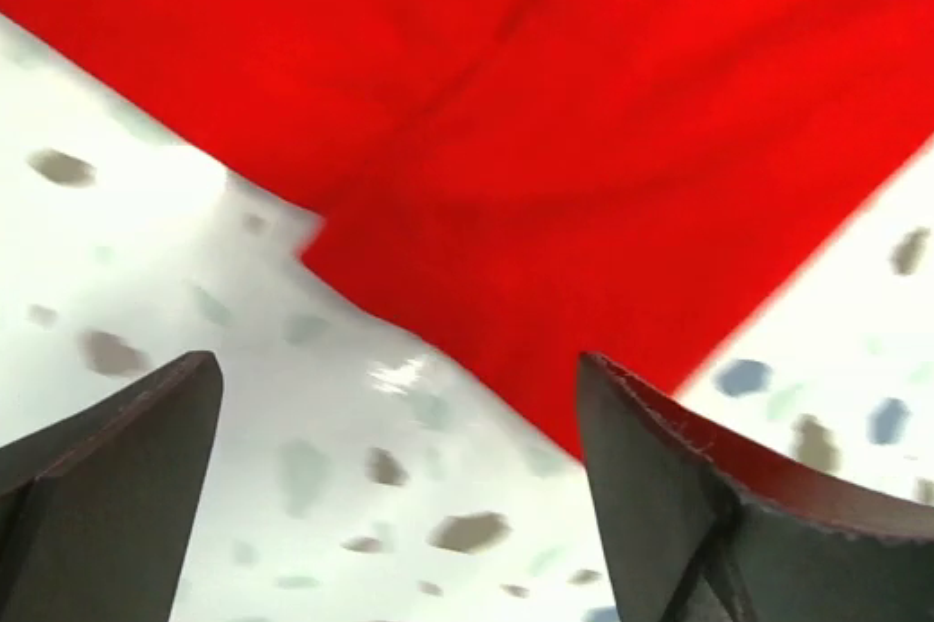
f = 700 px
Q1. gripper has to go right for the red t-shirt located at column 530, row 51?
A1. Yes

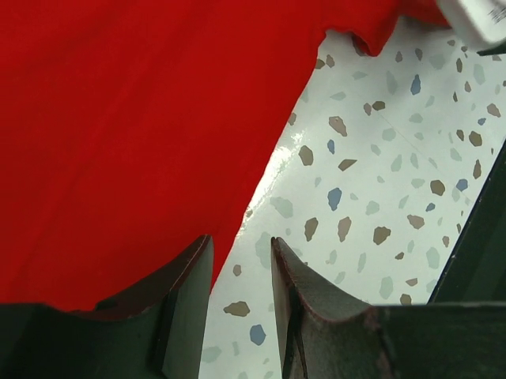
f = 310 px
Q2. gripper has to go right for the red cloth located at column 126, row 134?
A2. No

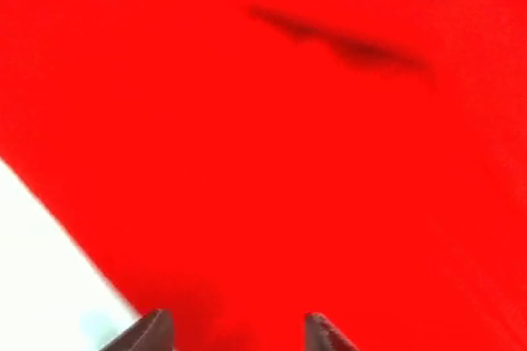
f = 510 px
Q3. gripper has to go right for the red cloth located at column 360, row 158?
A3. Yes

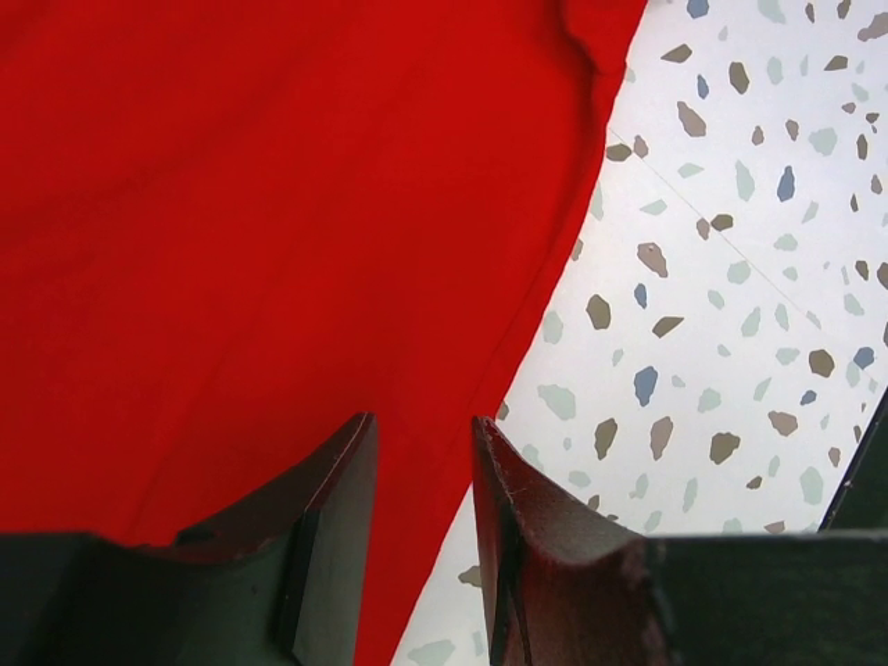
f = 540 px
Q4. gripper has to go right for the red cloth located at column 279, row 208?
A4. No

